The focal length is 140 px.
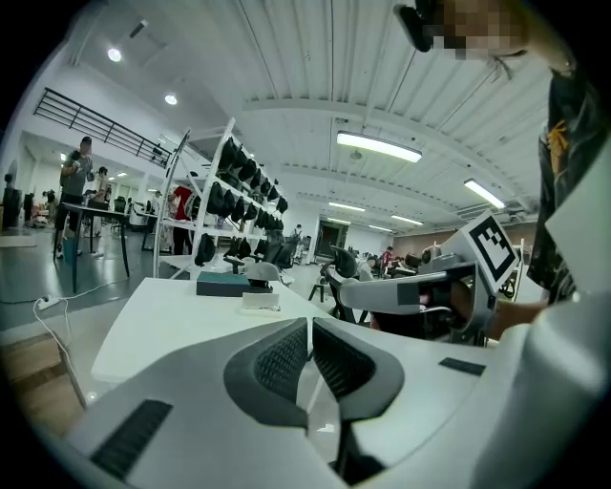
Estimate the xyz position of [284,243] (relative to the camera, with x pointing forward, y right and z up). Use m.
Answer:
(1.686, -0.281, 0.037)

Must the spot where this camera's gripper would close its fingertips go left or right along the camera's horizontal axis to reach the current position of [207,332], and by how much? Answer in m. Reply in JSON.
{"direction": "left", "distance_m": 0.315}

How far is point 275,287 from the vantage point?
88.0 cm

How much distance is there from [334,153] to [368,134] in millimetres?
880

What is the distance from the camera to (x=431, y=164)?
1.95 meters

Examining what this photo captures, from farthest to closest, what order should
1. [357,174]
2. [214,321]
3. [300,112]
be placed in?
[357,174] → [300,112] → [214,321]

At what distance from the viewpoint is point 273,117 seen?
1837 millimetres

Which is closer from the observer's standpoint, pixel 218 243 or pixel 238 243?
pixel 238 243

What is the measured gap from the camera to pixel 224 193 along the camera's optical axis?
1.18 meters

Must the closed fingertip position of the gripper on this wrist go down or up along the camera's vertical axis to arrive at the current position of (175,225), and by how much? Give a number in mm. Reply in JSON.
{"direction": "up", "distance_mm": 236}

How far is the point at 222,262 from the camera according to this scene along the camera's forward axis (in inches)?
60.97

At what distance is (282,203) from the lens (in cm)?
265.5

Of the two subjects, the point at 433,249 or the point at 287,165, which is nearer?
the point at 433,249

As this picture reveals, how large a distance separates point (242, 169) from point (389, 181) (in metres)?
3.33

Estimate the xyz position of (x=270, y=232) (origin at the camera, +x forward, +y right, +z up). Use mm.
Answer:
(1560, -411, 151)

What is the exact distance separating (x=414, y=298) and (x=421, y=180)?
377.1 centimetres

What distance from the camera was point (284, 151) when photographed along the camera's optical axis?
284.1 cm

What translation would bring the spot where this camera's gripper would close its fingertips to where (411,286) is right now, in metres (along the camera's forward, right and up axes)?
(-0.001, 0.084, 0.018)

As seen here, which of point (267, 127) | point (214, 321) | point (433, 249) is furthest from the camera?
point (267, 127)

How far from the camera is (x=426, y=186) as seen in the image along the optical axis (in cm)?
270.1

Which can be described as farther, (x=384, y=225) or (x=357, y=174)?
(x=384, y=225)

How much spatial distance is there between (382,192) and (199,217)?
13.546 feet

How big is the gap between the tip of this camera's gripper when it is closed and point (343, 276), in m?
0.75

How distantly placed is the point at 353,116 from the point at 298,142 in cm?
136.8

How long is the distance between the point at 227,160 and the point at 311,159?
2.43 metres

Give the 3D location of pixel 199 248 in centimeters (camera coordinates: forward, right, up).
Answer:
(96.3, -84.0, -2.0)

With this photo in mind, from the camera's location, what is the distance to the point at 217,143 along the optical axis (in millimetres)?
1109
